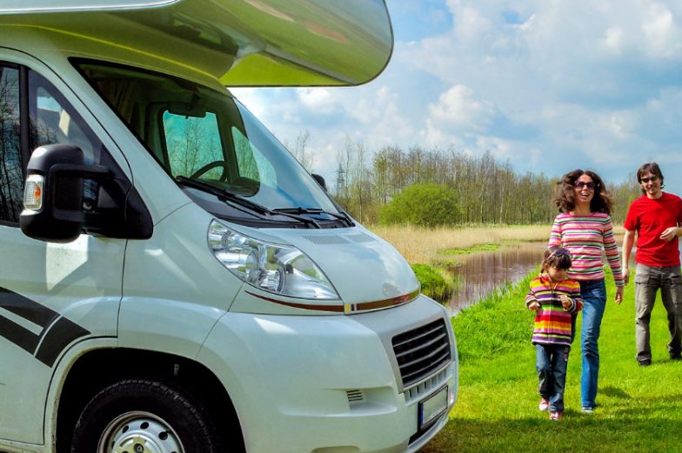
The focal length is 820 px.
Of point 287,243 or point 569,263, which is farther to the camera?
point 569,263

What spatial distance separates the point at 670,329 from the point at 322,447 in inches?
262

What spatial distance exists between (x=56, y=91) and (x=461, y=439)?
372cm

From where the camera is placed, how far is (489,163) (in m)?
70.3

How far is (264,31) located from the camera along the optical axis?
480 centimetres

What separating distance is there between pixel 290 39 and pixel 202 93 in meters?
0.65

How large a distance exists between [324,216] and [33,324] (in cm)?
167

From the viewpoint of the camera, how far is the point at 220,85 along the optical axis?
5455 millimetres

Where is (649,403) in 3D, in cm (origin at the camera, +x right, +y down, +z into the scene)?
(284, 163, 728)

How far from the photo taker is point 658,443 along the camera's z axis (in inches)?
228

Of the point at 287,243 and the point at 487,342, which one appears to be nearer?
the point at 287,243

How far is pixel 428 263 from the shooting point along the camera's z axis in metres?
27.0

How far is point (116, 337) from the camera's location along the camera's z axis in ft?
13.7

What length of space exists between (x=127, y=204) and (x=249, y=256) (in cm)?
68

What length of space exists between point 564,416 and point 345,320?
3494 millimetres

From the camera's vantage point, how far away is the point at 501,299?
17.9 m

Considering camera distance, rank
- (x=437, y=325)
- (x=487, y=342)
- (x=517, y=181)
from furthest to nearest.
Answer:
(x=517, y=181) > (x=487, y=342) > (x=437, y=325)

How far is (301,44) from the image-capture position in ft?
17.0

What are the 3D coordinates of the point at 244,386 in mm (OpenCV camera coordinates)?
(-457, 771, 3978)

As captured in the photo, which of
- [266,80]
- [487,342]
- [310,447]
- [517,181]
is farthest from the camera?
[517,181]

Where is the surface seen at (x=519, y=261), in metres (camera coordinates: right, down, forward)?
(7.45, 1.45, 33.50)

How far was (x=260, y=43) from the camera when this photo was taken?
16.2 ft
